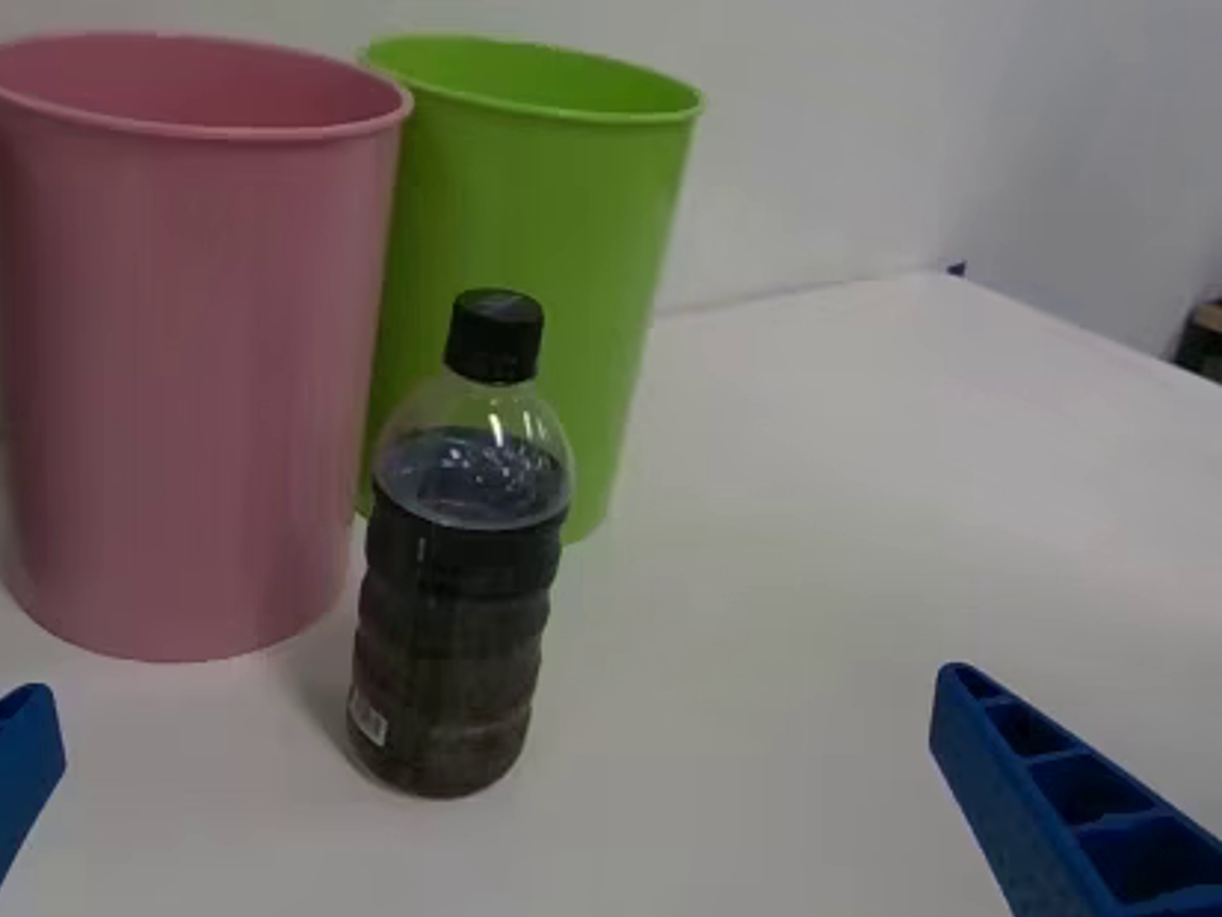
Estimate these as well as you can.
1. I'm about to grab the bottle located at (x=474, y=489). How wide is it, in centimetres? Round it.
6cm
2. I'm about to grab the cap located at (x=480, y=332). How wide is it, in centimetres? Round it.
3cm
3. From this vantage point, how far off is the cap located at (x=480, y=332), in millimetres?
368mm
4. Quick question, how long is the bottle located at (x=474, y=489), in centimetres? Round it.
18cm
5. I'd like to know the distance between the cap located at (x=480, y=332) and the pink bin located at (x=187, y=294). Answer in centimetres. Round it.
11cm
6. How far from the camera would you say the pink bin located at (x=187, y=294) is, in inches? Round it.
16in
